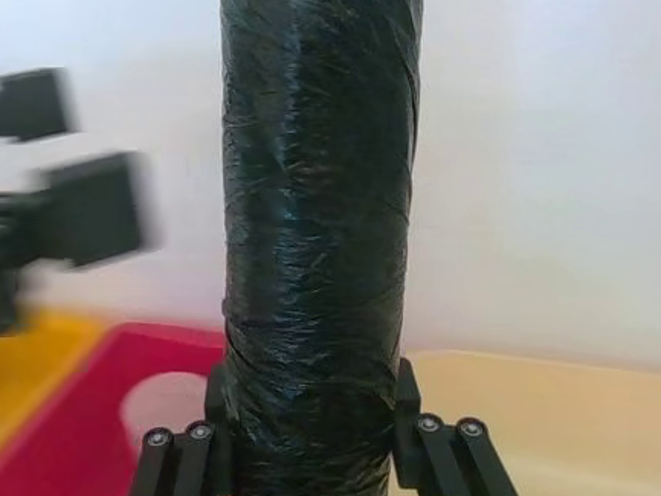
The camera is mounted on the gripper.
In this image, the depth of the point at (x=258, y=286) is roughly 133 millimeters.
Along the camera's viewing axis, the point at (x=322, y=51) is 113 millimeters out.
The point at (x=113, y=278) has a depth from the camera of 435 millimeters.
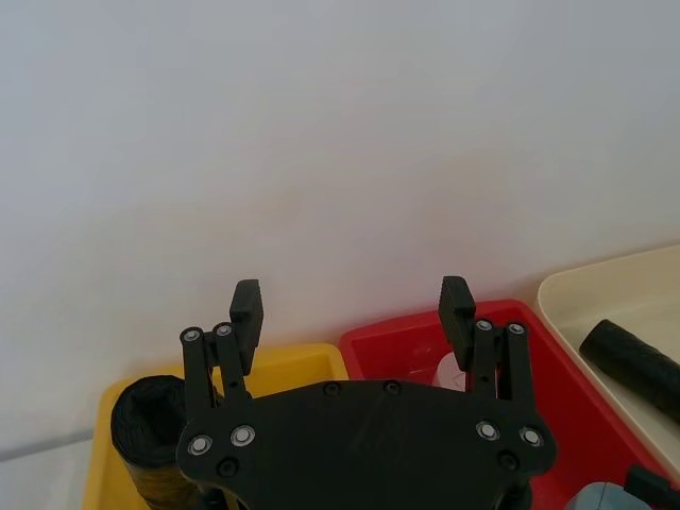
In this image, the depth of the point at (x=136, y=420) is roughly 193 millimeters.
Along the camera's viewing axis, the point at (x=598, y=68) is 317 millimeters out.
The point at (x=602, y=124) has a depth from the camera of 355 millimeters.
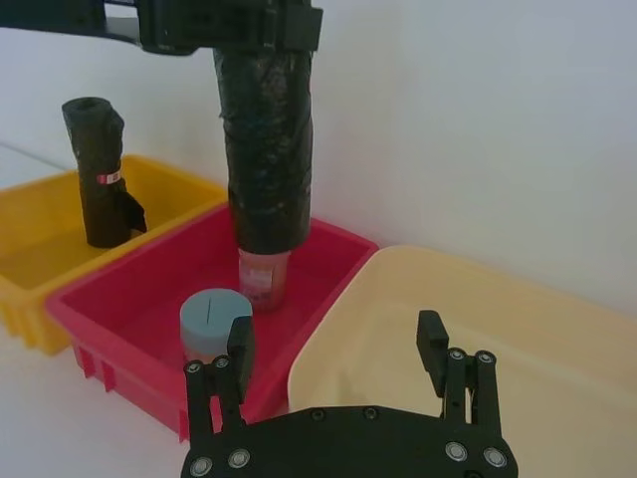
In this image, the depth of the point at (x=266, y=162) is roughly 200 millimeters.
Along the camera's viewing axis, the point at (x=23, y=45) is 552 millimeters out.
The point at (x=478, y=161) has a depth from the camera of 371 millimeters.
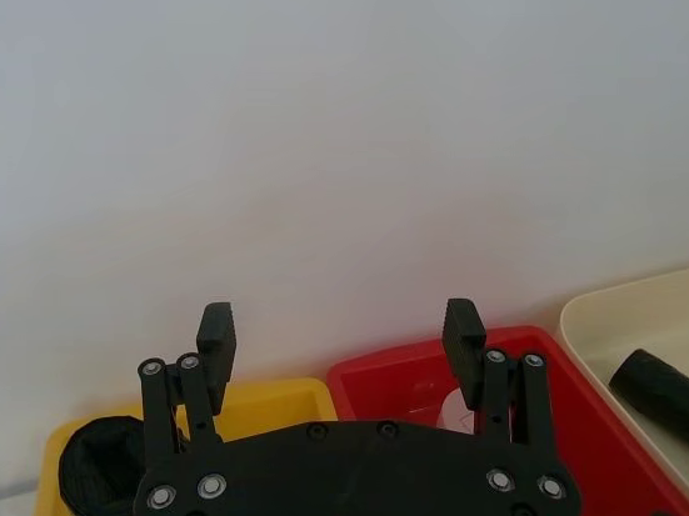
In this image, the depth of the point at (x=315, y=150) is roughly 271 millimeters.
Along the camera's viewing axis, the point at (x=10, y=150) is 207 millimeters out.
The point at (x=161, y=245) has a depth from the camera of 263 millimeters.
